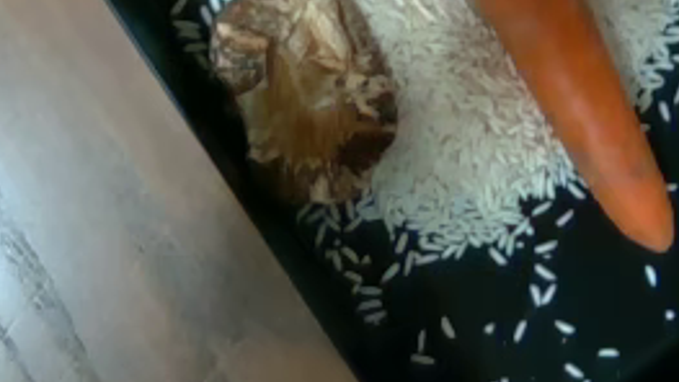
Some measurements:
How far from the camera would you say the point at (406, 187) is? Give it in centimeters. about 24 cm
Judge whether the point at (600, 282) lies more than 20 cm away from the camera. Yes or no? yes
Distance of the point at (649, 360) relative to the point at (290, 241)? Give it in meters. about 0.12 m
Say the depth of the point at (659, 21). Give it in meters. about 0.25 m
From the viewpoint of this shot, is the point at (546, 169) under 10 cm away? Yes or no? no
